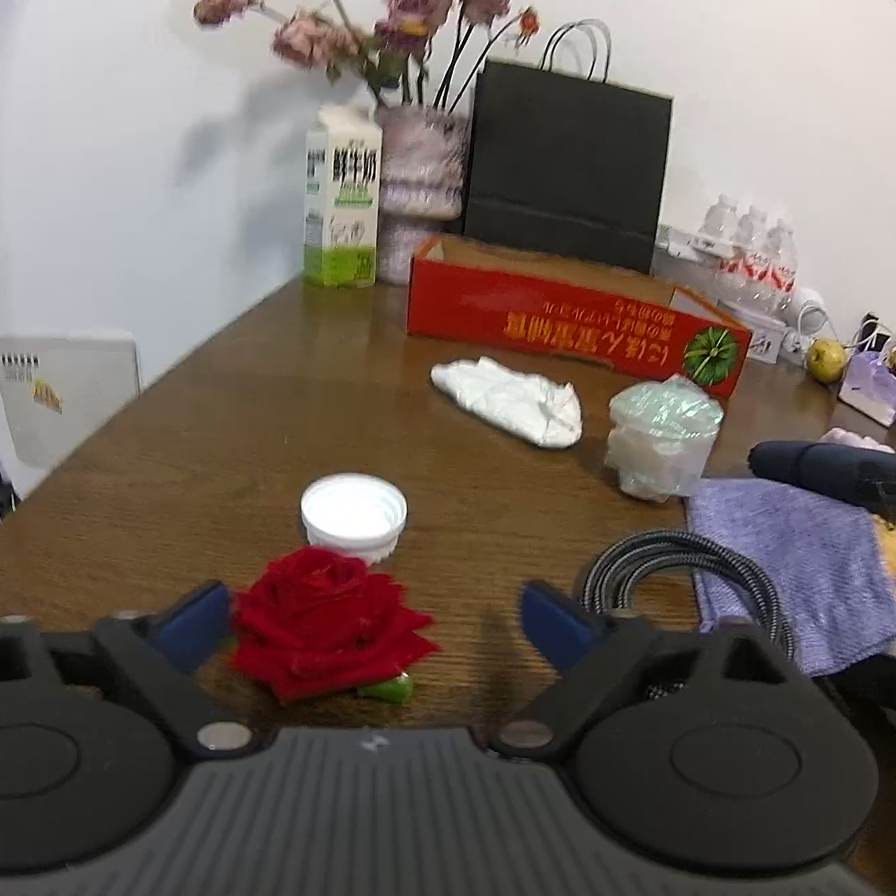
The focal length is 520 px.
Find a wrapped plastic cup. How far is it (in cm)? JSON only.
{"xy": [662, 442], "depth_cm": 22.0}
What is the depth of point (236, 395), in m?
0.321
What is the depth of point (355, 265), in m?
0.613
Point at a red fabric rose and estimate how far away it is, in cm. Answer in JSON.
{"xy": [331, 635], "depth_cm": 13.0}
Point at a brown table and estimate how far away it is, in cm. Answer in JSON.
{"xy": [256, 414], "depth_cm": 30.0}
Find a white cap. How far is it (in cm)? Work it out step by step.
Position in the image: (353, 514)
Edges: (301, 496), (403, 530)
Apparent size = √((403 − 301)² + (530 − 496)²) = 108 px
Real size ≈ 4.2 cm
Distance from the camera = focal length × real size / apparent size = 520 × 4.2 / 108 = 20.2 cm
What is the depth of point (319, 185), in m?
0.557
